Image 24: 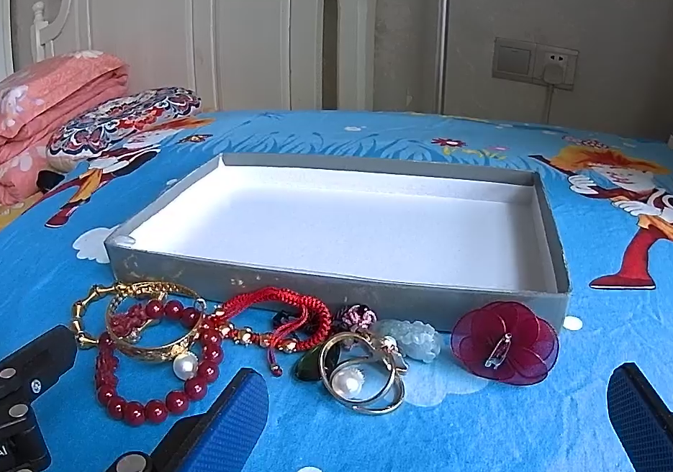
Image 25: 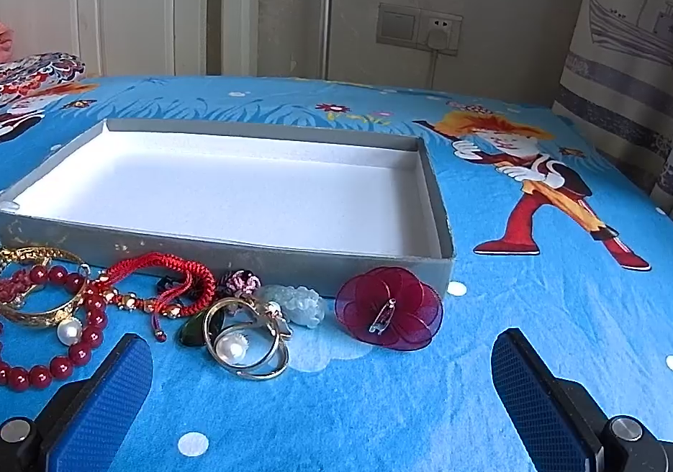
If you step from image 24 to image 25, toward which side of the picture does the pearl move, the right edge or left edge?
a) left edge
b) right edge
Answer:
a)
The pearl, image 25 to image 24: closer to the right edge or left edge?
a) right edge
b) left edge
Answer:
a)
